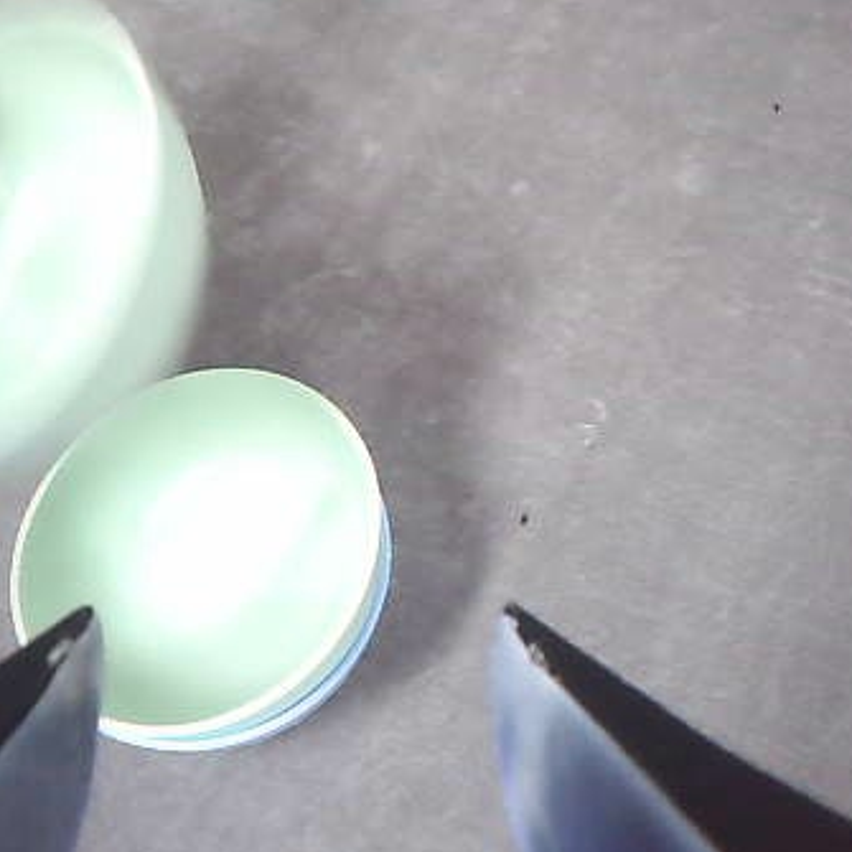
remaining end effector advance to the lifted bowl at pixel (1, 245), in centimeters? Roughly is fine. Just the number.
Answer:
34
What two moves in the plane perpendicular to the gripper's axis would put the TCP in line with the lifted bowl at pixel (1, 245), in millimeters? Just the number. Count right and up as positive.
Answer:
[-120, -31]
